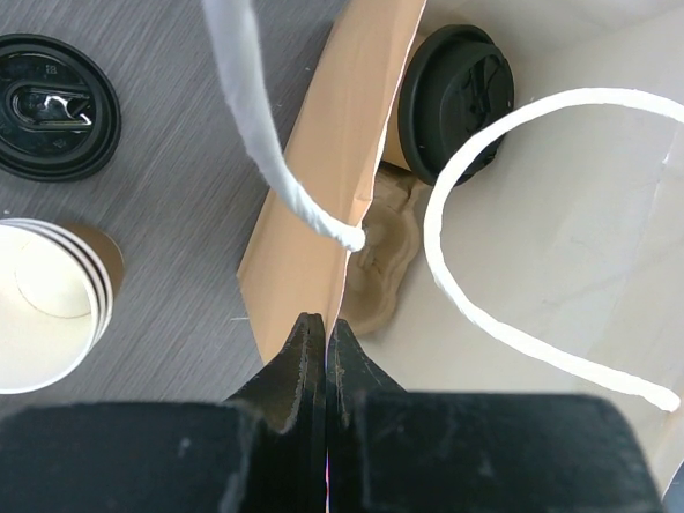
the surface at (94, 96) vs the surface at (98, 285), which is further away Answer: surface at (94, 96)
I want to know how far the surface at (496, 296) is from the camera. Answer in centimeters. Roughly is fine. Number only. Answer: 25
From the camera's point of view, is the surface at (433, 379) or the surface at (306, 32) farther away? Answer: surface at (306, 32)
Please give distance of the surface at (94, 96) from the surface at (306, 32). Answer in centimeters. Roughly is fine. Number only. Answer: 16
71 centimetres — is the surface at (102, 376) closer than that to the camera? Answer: Yes.
